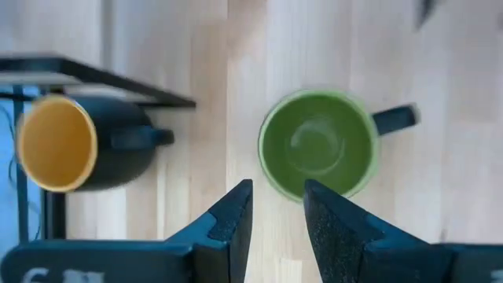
[request] How much more must the gripper move forward for its fingers to be level with the yellow mug at (59, 141) in centimetres? Return JSON.
[reply] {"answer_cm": 15}
[request] What is the fingertip distance to the green-lined mug at (318, 145) in centimetres? Return JSON.
[reply] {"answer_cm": 17}
[request] what's the side-to-side gap from the fingers to the yellow mug at (59, 141)
[centimetres] Return JSON. Use signs: + is left.
[reply] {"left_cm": 21}
